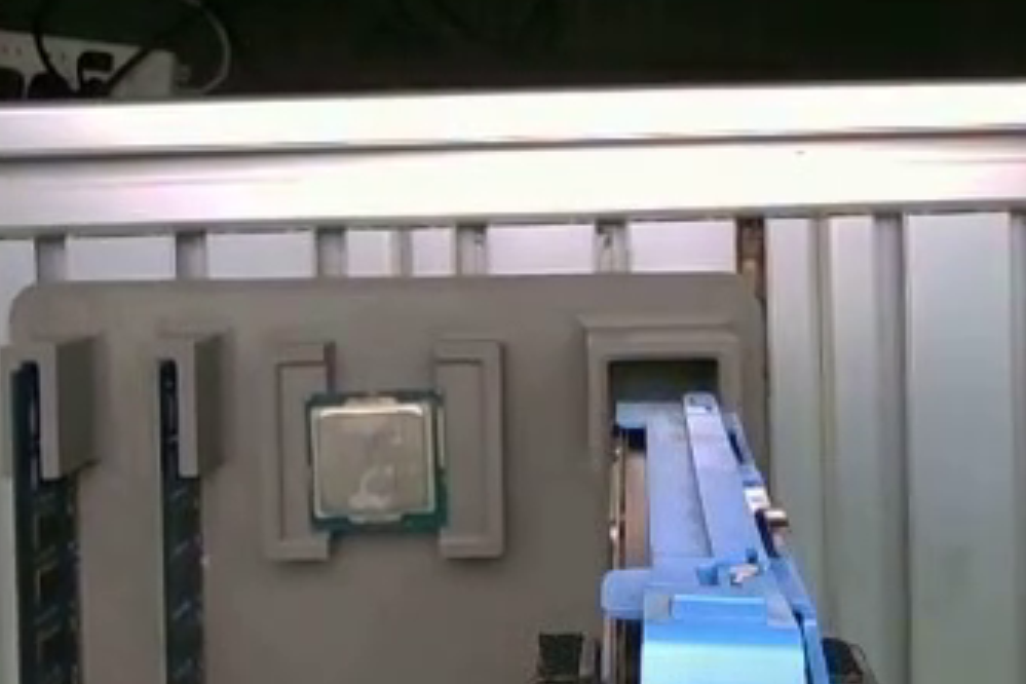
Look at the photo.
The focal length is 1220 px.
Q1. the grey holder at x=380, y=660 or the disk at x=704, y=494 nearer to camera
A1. Closer: the disk

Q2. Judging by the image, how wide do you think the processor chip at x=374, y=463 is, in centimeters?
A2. Something like 3.5 cm.

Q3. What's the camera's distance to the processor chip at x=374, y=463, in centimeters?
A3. Looks like 32.8 cm.

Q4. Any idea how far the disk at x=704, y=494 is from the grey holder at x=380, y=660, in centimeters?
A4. Straight line: 19.3 cm.

